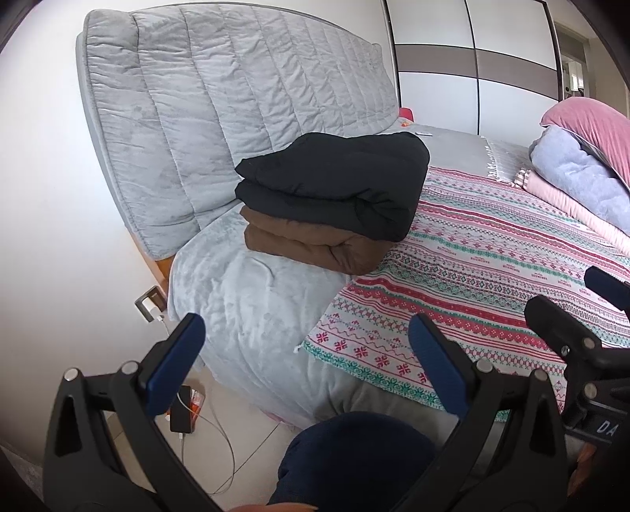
Q: More than 13 centimetres between the camera and the folded black garment at (339,185)? (yes/no)
A: Yes
Q: More than 20 centimetres between the camera and the patterned blanket at (492,276)? (yes/no)
A: Yes
Q: More than 90 centimetres between the camera and the grey headboard at (236,106)? (yes/no)
A: No
Q: More than 20 centimetres between the camera and the folded brown garment at (311,246)? (yes/no)
A: Yes
Q: More than 70 centimetres between the camera and point (178,192)? (yes/no)
A: No
Q: More than 16 centimetres between the camera and point (147,152)? (yes/no)
A: Yes
Q: nearer the camera? point (256,269) or point (226,212)
A: point (256,269)
Q: Which of point (267,96) and point (210,139) is the camera farther from?
A: point (267,96)
